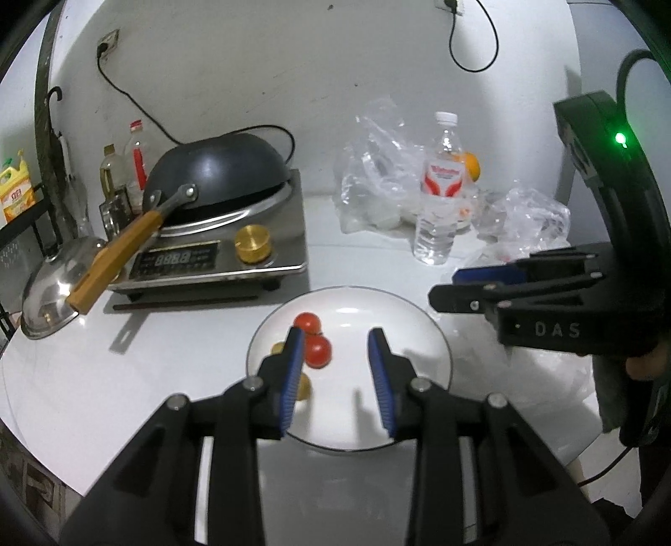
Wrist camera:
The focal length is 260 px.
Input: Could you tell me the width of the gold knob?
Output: It measures about 3.7 cm.
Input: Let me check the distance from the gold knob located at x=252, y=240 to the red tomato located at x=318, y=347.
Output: I get 12.6 cm.
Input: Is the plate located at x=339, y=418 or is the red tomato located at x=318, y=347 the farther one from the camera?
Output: My answer is the red tomato.
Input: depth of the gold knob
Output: 25.3 cm or so.
